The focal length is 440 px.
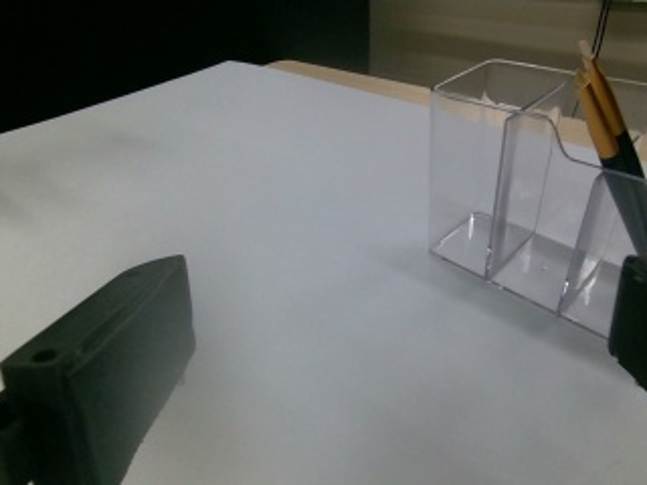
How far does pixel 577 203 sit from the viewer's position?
0.175 m

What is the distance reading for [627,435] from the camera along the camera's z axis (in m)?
0.161

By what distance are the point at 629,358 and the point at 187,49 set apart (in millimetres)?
1238

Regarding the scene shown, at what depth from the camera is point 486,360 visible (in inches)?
7.78

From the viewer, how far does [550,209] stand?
0.186 meters

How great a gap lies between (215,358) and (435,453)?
11.3cm

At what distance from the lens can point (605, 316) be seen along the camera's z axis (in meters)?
0.191

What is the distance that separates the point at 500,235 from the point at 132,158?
1.145 ft

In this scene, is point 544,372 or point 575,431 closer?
point 575,431

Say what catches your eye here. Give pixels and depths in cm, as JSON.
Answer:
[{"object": "pen holder", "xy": [591, 192], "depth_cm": 16.7}]

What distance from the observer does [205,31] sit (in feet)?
3.776

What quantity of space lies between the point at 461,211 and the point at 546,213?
0.156ft

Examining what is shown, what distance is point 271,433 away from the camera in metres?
0.185

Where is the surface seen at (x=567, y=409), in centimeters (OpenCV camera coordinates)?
(10.1, 6.9, 17.3)

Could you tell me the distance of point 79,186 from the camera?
390 mm

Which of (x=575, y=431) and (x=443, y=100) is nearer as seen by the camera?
(x=575, y=431)

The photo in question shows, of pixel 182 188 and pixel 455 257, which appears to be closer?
pixel 455 257

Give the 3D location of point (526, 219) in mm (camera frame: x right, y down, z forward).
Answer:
(95, -11, 198)
